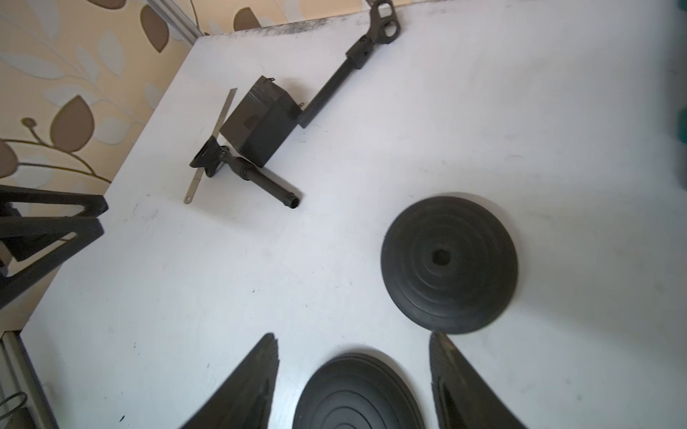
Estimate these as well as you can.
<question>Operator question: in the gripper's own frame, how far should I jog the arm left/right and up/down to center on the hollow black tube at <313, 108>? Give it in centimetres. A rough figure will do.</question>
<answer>left 5 centimetres, up 6 centimetres</answer>
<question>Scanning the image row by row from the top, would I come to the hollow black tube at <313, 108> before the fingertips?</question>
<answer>yes</answer>
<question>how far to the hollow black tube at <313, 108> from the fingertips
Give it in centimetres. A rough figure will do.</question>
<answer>31 centimetres</answer>
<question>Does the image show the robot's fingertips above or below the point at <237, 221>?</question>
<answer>below</answer>
